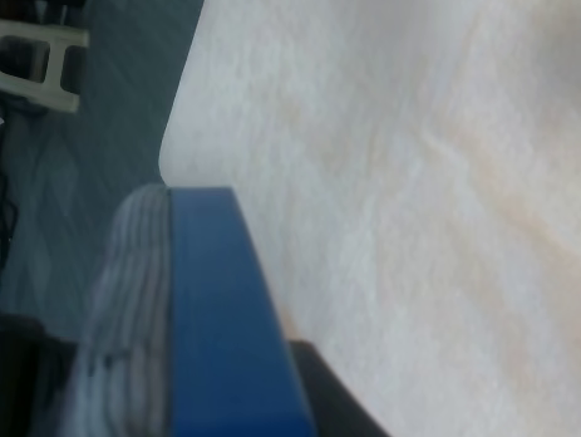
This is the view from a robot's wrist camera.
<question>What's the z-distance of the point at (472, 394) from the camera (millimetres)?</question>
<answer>367</answer>
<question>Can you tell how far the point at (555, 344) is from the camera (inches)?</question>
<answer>12.9</answer>
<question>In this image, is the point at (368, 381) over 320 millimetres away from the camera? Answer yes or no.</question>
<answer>Yes.</answer>
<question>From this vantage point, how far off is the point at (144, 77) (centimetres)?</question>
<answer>266.2</answer>
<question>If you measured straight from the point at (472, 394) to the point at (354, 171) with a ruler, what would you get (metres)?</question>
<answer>0.162</answer>
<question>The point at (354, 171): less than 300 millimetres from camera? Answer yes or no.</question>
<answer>No.</answer>
